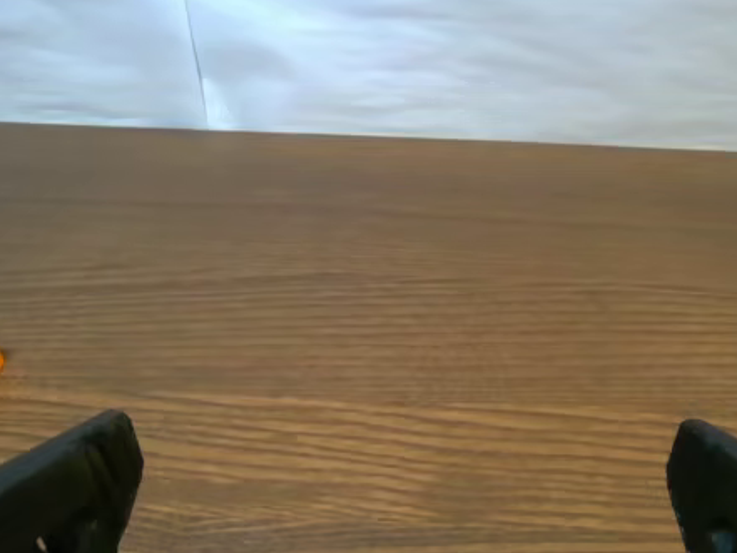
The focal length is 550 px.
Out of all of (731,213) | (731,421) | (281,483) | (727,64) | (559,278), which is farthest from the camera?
(727,64)

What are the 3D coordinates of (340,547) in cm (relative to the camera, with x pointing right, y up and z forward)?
(-1.2, -12.4, 25.1)

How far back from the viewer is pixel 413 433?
0.302 m

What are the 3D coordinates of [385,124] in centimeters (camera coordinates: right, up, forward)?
(2.0, 17.3, 62.1)

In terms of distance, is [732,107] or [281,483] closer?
[281,483]

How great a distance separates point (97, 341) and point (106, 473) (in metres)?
0.302

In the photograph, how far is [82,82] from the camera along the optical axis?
0.620m

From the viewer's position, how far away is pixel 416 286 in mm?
408

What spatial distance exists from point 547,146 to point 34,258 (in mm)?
513

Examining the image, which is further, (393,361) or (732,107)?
(732,107)

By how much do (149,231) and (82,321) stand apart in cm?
11.3

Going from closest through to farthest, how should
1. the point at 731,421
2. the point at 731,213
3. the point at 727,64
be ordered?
1. the point at 731,421
2. the point at 731,213
3. the point at 727,64

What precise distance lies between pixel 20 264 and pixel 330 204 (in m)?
0.247

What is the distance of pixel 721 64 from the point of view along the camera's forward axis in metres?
0.550

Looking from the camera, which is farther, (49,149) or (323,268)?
(49,149)

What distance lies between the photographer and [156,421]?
309mm

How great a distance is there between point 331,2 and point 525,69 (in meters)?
0.211

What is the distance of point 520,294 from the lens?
1.314ft

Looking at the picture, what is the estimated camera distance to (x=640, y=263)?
43.1 cm

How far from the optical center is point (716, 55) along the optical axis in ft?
1.787

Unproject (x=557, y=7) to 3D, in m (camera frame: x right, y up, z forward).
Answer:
(0.188, 0.268, 0.531)

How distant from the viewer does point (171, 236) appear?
0.462 meters

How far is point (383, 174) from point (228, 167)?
0.158 m
